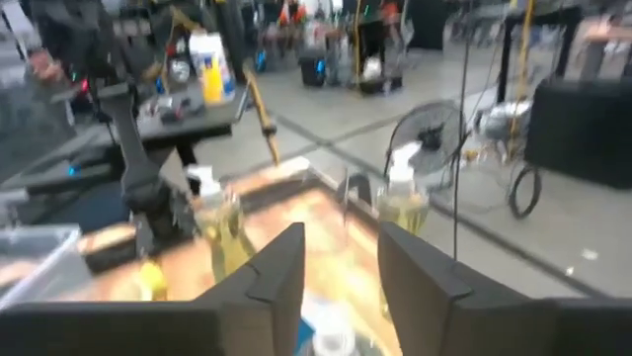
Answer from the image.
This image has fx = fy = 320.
Prompt: depth from camera for pixel (284, 55)
Use centimeters. Say it as you would aloud.
Response: six hundred twenty-two centimetres

Prompt: is pixel (156, 143) more distant from the lens than pixel (513, 154)
Yes or no?
Response: no

Prompt: Along the viewing direction, how far away is pixel (291, 82) in centimeters? Say it as you would aloud.
Response: six hundred one centimetres

Prompt: how far pixel (291, 82) from pixel (383, 32)
Use centimeters. Say it as you would aloud.
Response: two hundred seven centimetres

